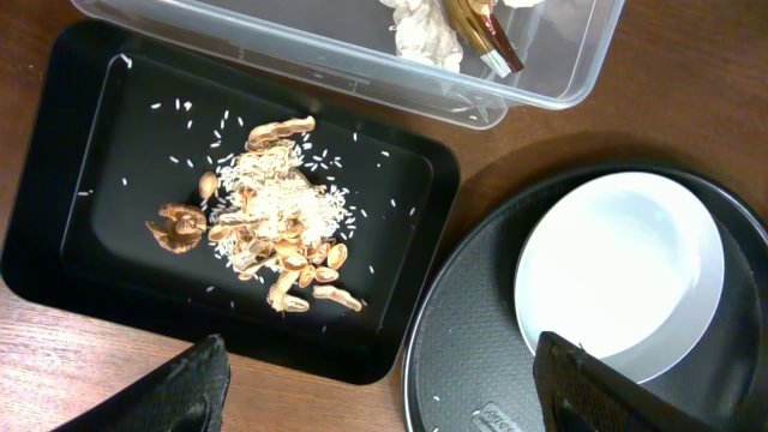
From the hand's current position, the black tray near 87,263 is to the left.
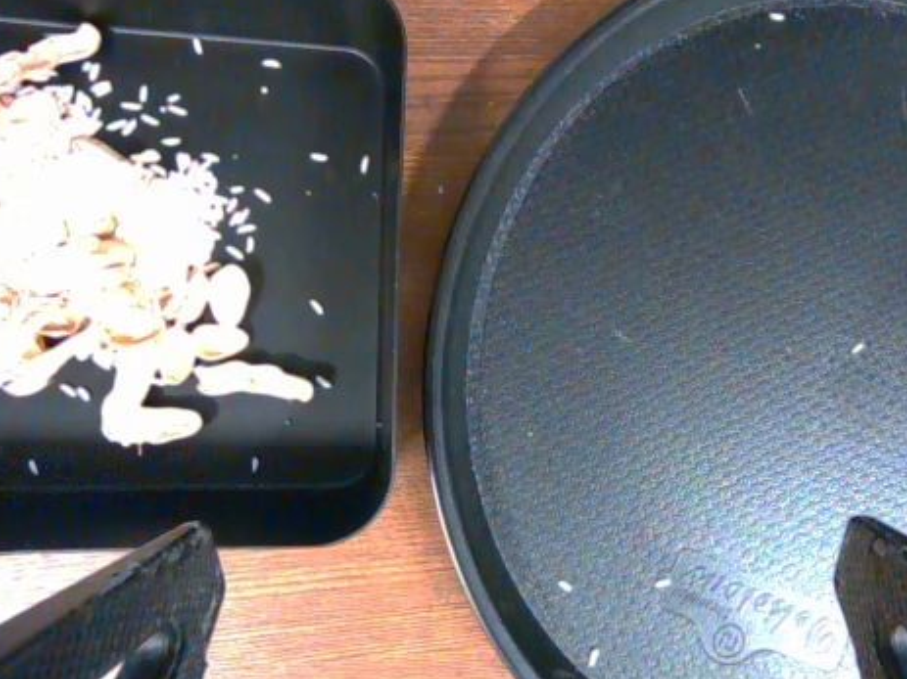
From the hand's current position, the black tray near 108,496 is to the left.
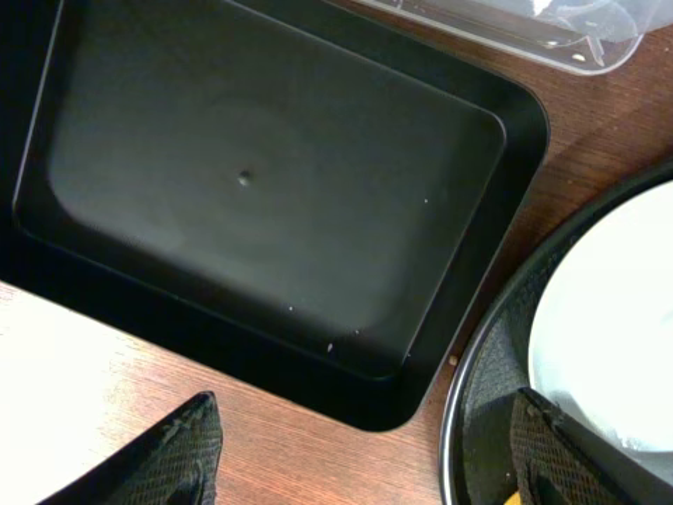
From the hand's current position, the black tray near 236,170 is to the left.
